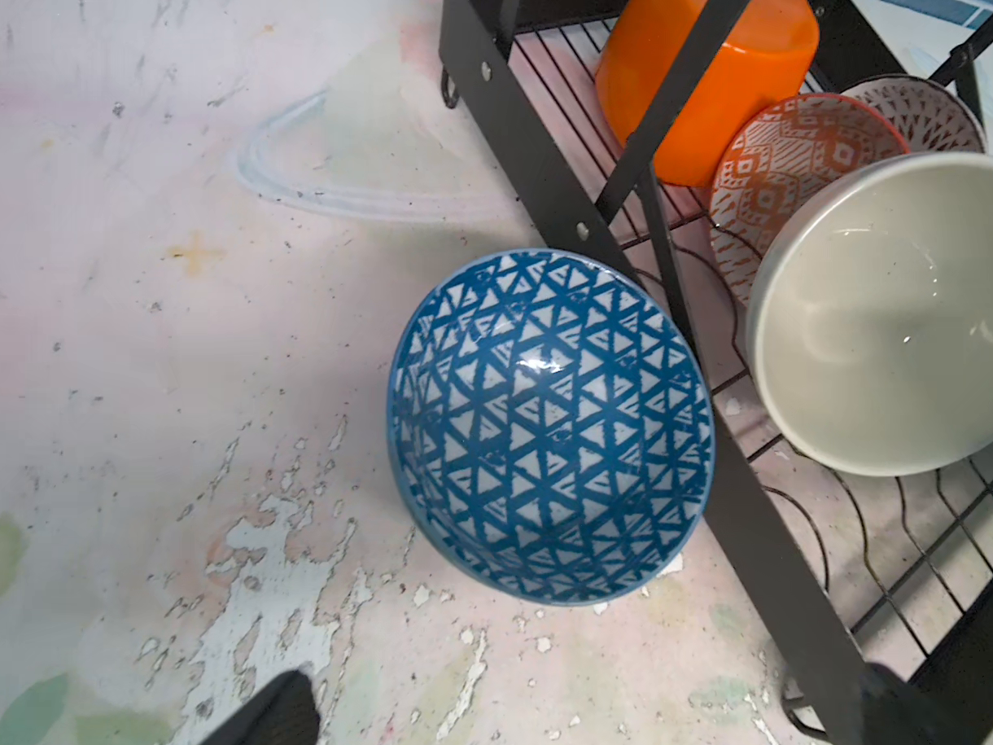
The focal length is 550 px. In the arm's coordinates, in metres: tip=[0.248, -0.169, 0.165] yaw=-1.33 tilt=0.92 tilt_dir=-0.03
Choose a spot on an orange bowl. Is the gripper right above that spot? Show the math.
Orange bowl: pixel (763, 59)
Going straight down, the gripper lands at: (449, 655)
Offset right in the picture: about 0.114 m
Offset up in the picture: about 0.243 m
Picture right, in the arm's axes = (cos(yaw), sin(yaw)) = (cos(-1.33), sin(-1.33)) = (0.238, -0.971)
Picture up, in the arm's axes = (-sin(yaw), cos(yaw)) = (0.971, 0.238)
Move = offset right * picture right + offset up * picture up = 0.114 * (0.238, -0.971) + 0.243 * (0.971, 0.238) = (0.263, -0.053) m
New position = tip + move = (0.248, -0.169) + (0.263, -0.053) = (0.511, -0.222) m
Length of the move = sqrt(0.263^2 + (-0.053)^2) = 0.268 m
Lined up (within 0.02 m)? 0.268 >= 0.02, so no
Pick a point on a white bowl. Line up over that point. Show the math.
White bowl: pixel (904, 347)
Going straight down, the gripper lands at: (449, 655)
Offset right in the picture: about 0.154 m
Offset up in the picture: about 0.102 m
Picture right, in the arm's axes = (cos(yaw), sin(yaw)) = (cos(-1.33), sin(-1.33)) = (0.238, -0.971)
Picture up, in the arm's axes = (-sin(yaw), cos(yaw)) = (0.971, 0.238)
Move = offset right * picture right + offset up * picture up = 0.154 * (0.238, -0.971) + 0.102 * (0.971, 0.238) = (0.136, -0.125) m
New position = tip + move = (0.248, -0.169) + (0.136, -0.125) = (0.384, -0.294) m
Length of the move = sqrt(0.136^2 + (-0.125)^2) = 0.185 m
Already lined up (within 0.02 m)? 0.185 >= 0.02, so no
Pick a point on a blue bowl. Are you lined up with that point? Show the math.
Blue bowl: pixel (546, 392)
Going straight down, the gripper lands at: (449, 655)
Offset right in the picture: about 0.027 m
Offset up in the picture: about 0.096 m
Picture right, in the arm's axes = (cos(yaw), sin(yaw)) = (cos(-1.33), sin(-1.33)) = (0.238, -0.971)
Picture up, in the arm's axes = (-sin(yaw), cos(yaw)) = (0.971, 0.238)
Move = offset right * picture right + offset up * picture up = 0.027 * (0.238, -0.971) + 0.096 * (0.971, 0.238) = (0.100, -0.003) m
New position = tip + move = (0.248, -0.169) + (0.100, -0.003) = (0.348, -0.172) m
Length of the move = sqrt(0.100^2 + (-0.003)^2) = 0.100 m
Lined up (within 0.02 m)? 0.100 >= 0.02, so no
